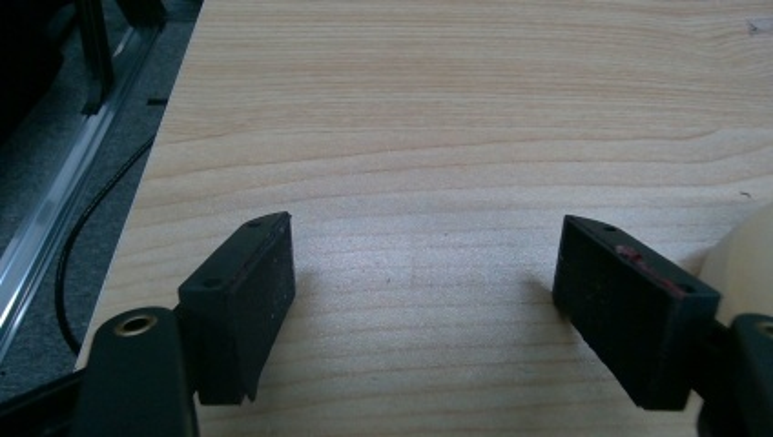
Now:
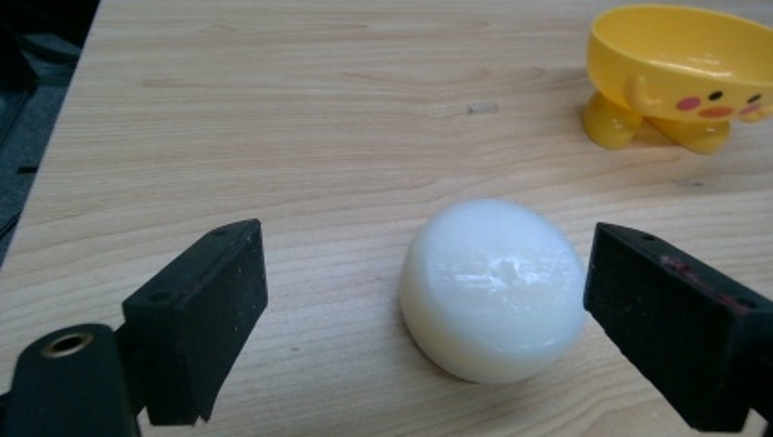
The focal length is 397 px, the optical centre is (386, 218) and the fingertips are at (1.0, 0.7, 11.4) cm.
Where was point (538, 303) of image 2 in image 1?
out of view
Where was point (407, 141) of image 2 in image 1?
[658, 69]
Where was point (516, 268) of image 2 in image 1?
out of view
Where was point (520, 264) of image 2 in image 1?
out of view
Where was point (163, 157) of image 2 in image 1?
[322, 69]
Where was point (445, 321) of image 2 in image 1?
out of view
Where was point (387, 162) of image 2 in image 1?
[632, 98]
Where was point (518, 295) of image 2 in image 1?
out of view
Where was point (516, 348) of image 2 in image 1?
out of view
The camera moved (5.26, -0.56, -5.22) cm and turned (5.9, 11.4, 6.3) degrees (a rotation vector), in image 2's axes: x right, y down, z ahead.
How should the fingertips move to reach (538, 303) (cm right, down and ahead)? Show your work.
In image 1: out of view, so can't triangulate
Depth: about 13.1 cm
Right of the camera = (x - centre x) * depth / focal length = (538 - 386) * 13.1 / 397 = 5.0 cm
Down from the camera = (y - centre y) * depth / focal length = (303 - 218) * 13.1 / 397 = 2.8 cm
Offset = (right, down, depth) - fingertips = (5.0, 2.8, 13.1) - (1.0, 0.7, 11.4) = (4.0, 2.1, 1.7) cm
Between the fingers? no
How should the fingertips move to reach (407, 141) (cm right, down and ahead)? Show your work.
In image 1: (658, 69)
Lens distortion: small
Without the rotation = (658, 69) rotated by (-5.9, -11.4, -6.3) degrees = (535, 105)
Parallax in x = 535 - 407 = 128 px
Pixels from centre = 535 - 386 = 149 px
Depth = (focal length * move right - pixels from centre * move ahead) / parallax = (397 * 5.26 - 149 * (-5.22)) / 128 = (2088.22 - (-777.78)) / 128 = 2866 / 128 = 22.4 cm
Right of the camera = (x - centre x) * depth / focal length = (407 - 386) * 22.4 / 397 = 1.2 cm
Down from the camera = (y - centre y) * depth / focal length = (141 - 218) * 22.4 / 397 = -4.3 cm
Offset = (right, down, depth) - fingertips = (1.2, -4.3, 22.4) - (1.0, 0.7, 11.4) = (0.2, -5.0, 11.0) cm
Between the fingers? no
